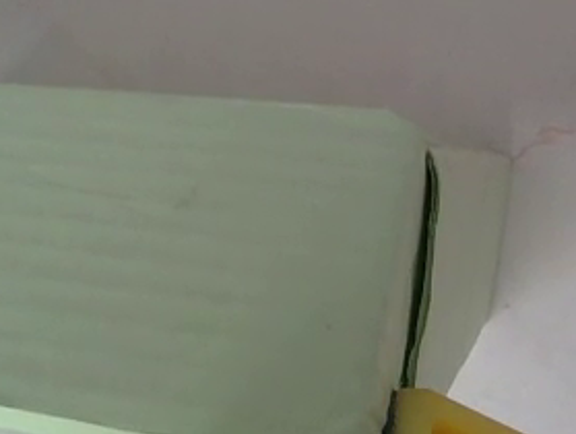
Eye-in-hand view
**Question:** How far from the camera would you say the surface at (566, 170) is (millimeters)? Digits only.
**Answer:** 181

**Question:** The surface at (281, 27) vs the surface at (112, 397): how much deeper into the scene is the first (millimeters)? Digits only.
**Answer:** 125

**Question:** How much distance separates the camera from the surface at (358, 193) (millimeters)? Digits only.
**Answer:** 89

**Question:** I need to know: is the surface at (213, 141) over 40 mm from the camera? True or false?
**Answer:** True.

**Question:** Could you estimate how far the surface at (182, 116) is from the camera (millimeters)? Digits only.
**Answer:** 98

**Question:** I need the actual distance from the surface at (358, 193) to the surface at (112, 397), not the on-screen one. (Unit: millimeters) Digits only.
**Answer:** 32

